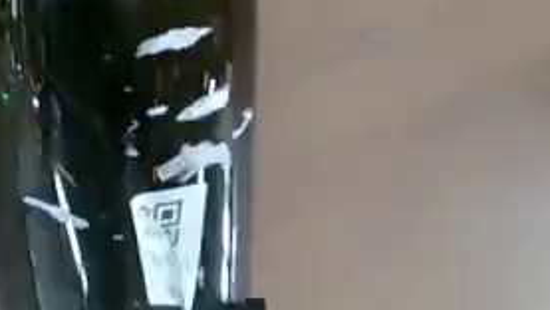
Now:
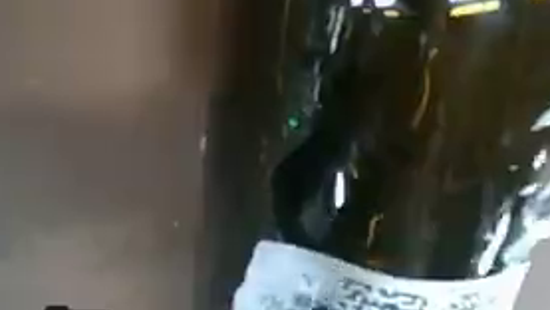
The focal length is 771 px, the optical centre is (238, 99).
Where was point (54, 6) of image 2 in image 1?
out of view
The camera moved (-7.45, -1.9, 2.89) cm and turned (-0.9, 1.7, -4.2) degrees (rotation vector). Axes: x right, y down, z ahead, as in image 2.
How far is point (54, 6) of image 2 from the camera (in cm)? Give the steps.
Match in image 1: out of view, so can't triangulate
Depth ≈ 18.4 cm
